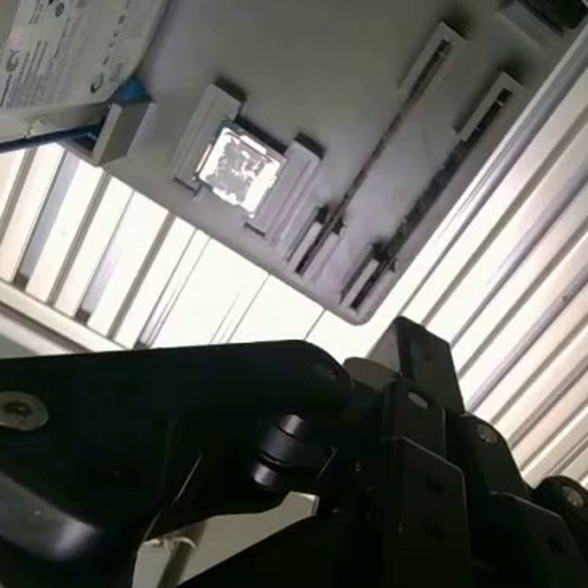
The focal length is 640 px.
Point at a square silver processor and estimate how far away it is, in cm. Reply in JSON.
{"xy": [239, 169], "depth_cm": 32.5}
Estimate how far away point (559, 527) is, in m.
0.099
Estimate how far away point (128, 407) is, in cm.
8.4
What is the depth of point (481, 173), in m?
0.342
